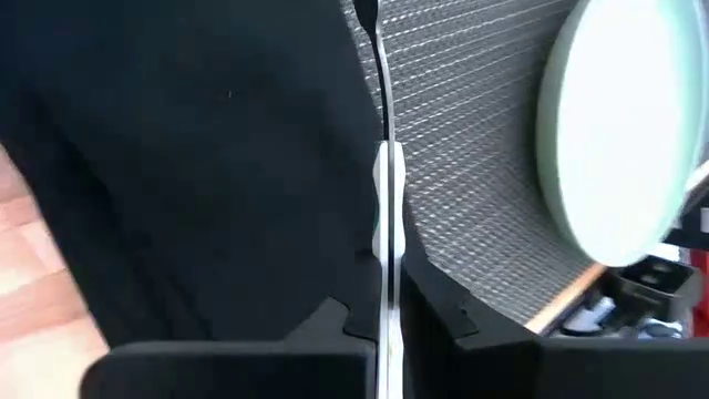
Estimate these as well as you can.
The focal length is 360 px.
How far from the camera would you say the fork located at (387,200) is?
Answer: 10.3 cm.
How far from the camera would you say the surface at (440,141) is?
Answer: 19.4 cm.
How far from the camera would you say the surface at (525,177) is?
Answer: 23.5 cm.
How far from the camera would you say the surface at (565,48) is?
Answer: 19.3 cm.
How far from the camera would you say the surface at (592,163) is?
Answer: 25.6 cm.
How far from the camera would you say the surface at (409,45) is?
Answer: 17.4 cm.
